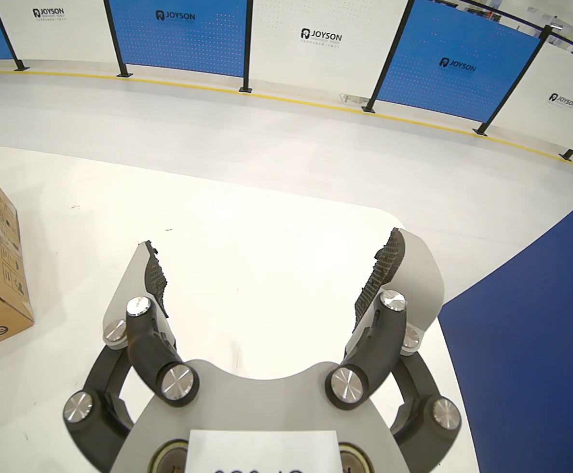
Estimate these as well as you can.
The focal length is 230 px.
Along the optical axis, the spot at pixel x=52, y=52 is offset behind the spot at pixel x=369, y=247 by one hundred sixty-six centimetres.
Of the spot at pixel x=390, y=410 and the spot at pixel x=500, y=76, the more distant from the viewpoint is the spot at pixel x=500, y=76.
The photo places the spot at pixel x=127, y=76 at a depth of two hundred twenty-nine centimetres.
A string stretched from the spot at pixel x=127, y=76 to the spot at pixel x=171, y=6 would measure ninety centimetres.
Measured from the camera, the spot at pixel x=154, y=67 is two hundred thirty-two centimetres away.
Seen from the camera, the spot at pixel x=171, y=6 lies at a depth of one hundred eighty-eight centimetres.
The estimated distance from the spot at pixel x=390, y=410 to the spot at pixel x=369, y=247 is twenty-three centimetres.
